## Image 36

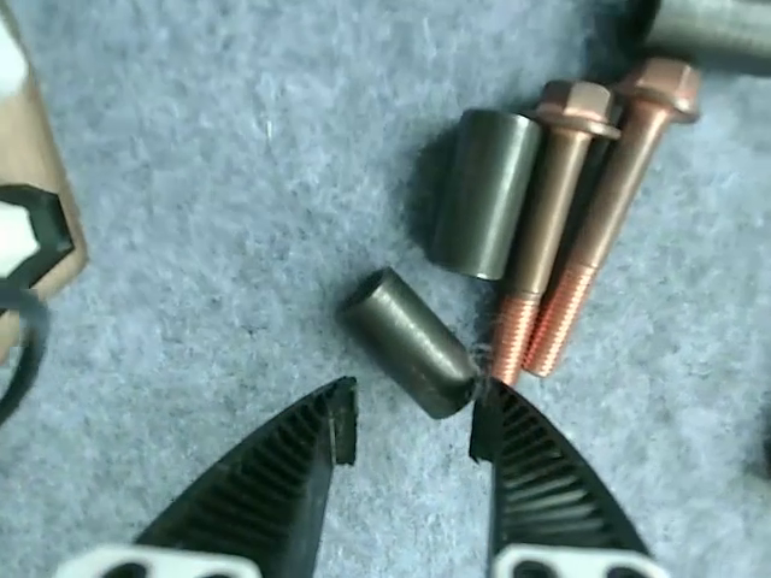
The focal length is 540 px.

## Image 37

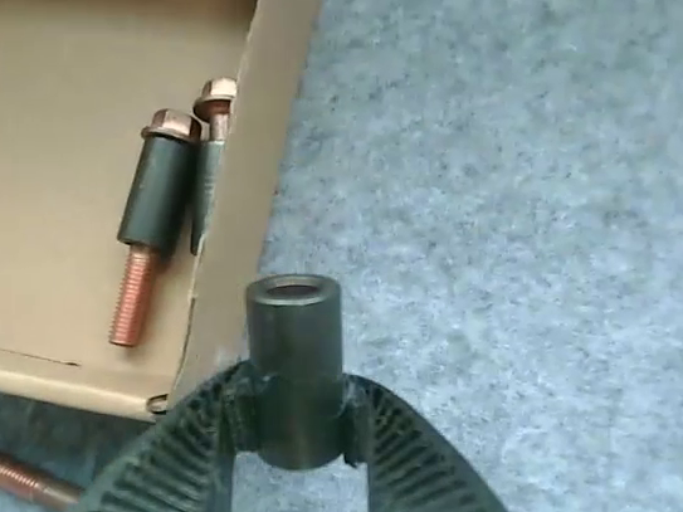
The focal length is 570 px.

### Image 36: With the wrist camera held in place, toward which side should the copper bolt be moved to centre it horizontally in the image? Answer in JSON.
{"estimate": "left"}

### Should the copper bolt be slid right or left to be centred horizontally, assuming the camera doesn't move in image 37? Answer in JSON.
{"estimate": "right"}

